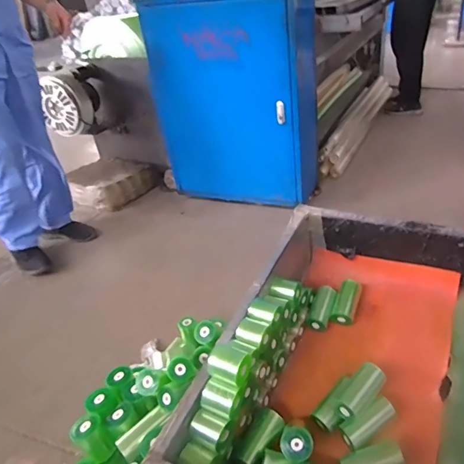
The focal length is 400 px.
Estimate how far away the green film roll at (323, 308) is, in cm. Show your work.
Opposite edges: (329, 286), (314, 330)
Real size: about 12.9 cm
Size in pixels = sqrt((329 - 314)^2 + (330 - 286)^2) = 46 px
Depth = focal length * real size / size in pixels = 400 * 12.9 / 46 = 112.2 cm
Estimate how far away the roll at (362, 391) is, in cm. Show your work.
Opposite edges: (381, 369), (340, 416)
Real size: about 13.6 cm
Size in pixels = sqrt((381 - 340)^2 + (416 - 369)^2) = 62 px
Depth = focal length * real size / size in pixels = 400 * 13.6 / 62 = 87.7 cm
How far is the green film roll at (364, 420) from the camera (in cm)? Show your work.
Opposite edges: (345, 440), (393, 406)
Real size: about 12.7 cm
Size in pixels = sqrt((393 - 345)^2 + (440 - 406)^2) = 59 px
Depth = focal length * real size / size in pixels = 400 * 12.7 / 59 = 86.1 cm
